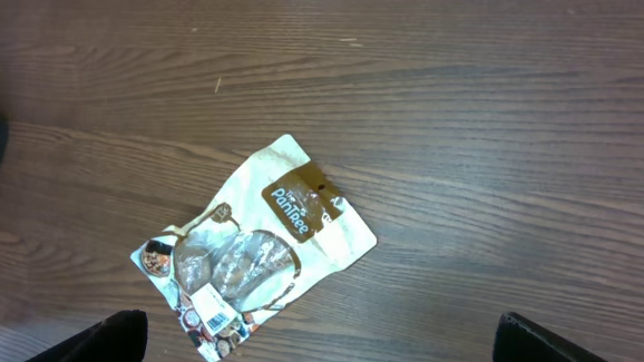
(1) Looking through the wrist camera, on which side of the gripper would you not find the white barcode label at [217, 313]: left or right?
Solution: right
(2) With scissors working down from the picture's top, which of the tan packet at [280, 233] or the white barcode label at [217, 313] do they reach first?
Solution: the tan packet
